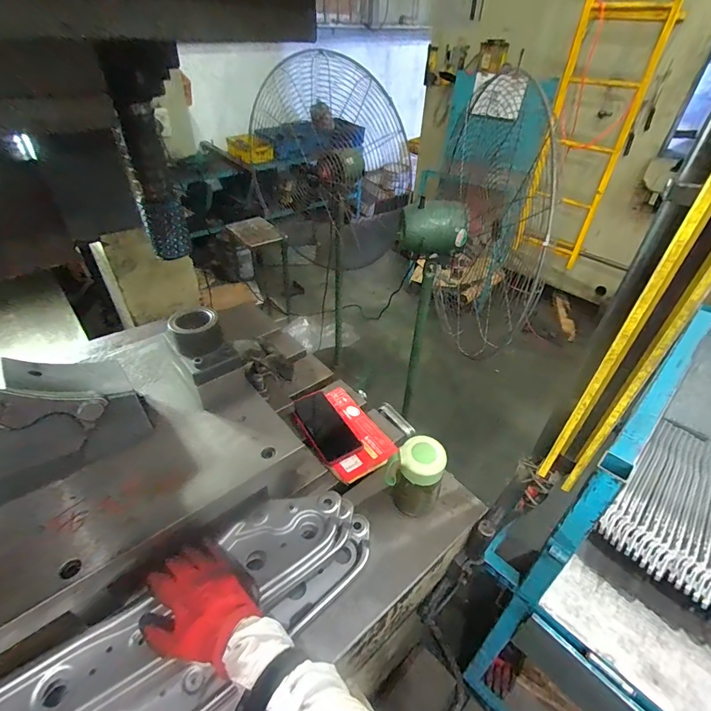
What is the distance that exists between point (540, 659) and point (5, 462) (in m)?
1.365

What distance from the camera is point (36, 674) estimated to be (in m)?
0.422

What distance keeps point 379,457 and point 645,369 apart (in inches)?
16.60

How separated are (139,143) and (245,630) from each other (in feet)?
1.696

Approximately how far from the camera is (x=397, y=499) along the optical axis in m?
0.642

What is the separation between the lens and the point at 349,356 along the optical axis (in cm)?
245.7

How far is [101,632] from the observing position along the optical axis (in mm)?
450

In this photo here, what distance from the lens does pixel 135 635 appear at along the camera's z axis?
45.0 centimetres

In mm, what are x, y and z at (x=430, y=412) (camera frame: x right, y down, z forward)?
(372, 280, 1937)

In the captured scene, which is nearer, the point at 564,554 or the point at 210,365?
the point at 210,365

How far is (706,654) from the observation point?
719 mm

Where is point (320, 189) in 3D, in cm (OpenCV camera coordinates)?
(-14.8, -70.1, 165.3)

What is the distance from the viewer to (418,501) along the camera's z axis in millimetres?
631

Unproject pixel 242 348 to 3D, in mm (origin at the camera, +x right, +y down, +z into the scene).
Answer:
(-243, -14, 847)

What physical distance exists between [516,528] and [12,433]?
1.377 meters

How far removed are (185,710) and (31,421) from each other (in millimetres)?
377

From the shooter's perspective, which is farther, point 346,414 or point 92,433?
point 346,414

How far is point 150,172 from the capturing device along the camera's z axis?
0.437m

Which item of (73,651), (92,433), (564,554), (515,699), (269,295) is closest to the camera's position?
(73,651)

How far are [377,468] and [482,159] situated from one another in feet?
3.181

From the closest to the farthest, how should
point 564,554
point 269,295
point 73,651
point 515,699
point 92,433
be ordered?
point 73,651 < point 92,433 < point 564,554 < point 515,699 < point 269,295

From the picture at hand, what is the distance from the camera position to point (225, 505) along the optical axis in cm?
51.7

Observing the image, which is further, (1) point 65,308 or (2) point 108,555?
(1) point 65,308
